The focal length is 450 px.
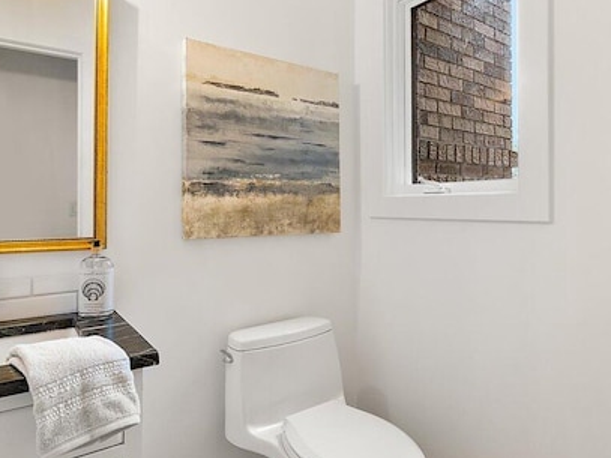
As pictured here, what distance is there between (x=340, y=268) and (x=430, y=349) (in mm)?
499

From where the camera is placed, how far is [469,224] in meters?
1.64

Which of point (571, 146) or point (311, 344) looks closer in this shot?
point (571, 146)

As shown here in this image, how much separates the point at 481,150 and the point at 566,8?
54 centimetres

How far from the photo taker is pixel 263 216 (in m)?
1.75

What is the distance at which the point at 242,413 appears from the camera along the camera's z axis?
159cm

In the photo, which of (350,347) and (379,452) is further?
(350,347)

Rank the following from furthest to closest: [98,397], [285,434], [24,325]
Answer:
[285,434] → [24,325] → [98,397]

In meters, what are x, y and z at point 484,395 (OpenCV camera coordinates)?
(0.61, 0.57, 1.63)

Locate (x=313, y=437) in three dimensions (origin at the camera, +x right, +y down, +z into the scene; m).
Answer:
(0.02, 0.65, 1.47)

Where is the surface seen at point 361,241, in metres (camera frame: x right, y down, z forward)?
(0.25, 0.05, 2.09)

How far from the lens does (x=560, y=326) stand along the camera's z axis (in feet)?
4.62

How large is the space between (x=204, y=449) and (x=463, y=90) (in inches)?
66.4

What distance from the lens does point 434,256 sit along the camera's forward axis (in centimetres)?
177

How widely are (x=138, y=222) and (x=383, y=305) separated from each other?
1.08 metres

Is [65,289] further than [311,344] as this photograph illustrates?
No

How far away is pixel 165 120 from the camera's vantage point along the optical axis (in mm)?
1529

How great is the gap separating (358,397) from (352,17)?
5.73 ft

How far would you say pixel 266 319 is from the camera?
5.96 ft

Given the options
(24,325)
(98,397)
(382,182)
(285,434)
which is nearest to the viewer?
(98,397)

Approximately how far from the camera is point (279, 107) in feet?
5.82

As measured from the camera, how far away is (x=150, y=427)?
5.14 ft

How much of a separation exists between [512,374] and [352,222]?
86 centimetres
